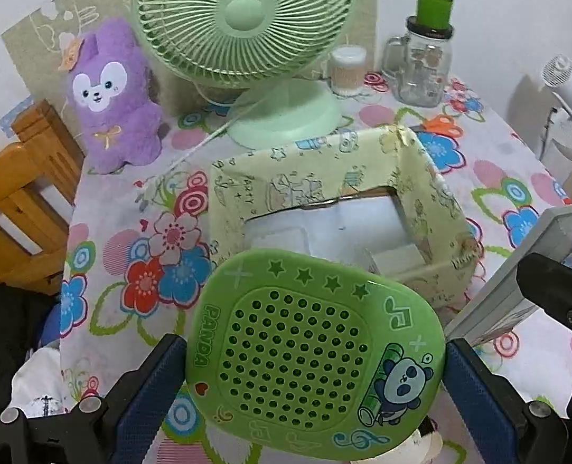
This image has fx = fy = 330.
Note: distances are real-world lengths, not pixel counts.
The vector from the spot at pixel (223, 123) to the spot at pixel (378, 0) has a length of 13 inches.
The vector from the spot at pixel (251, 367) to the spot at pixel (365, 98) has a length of 19 inches.
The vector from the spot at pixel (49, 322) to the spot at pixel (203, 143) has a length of 25 inches.
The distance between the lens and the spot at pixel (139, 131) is 16 inches.
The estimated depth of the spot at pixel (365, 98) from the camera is 19 inches.
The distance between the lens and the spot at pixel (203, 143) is 18 inches.
